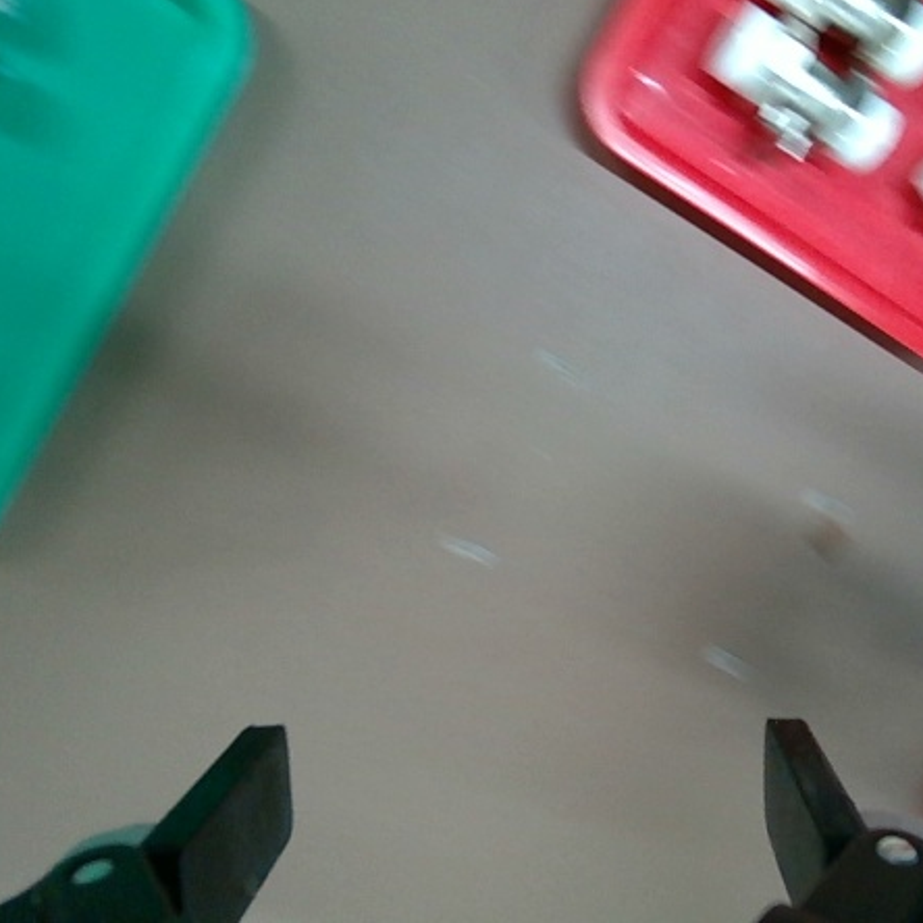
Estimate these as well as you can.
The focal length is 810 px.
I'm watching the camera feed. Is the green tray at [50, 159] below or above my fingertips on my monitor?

Above.

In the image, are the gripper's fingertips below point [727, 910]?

No.

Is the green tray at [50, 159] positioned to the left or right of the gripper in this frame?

Left.

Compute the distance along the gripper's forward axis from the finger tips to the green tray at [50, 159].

9.8 inches.

